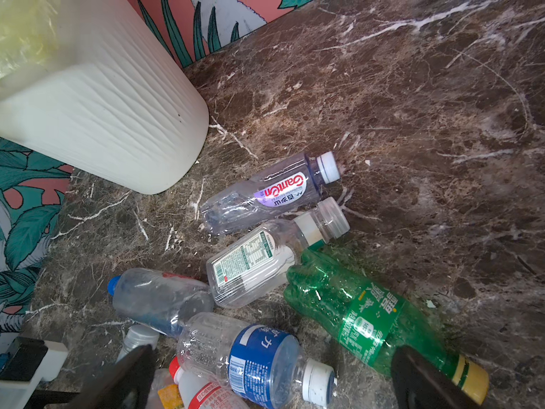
Would you agree or disagree with calling it a mistake to say the green bottle seen at (358, 311) is right of the gripper from the camera's view?
A: disagree B: agree
-> A
Would a rightward swipe starting at the blue-labelled bottle seen at (257, 363), as seen by the camera, head toward the green bottle seen at (358, 311)?
A: no B: yes
-> B
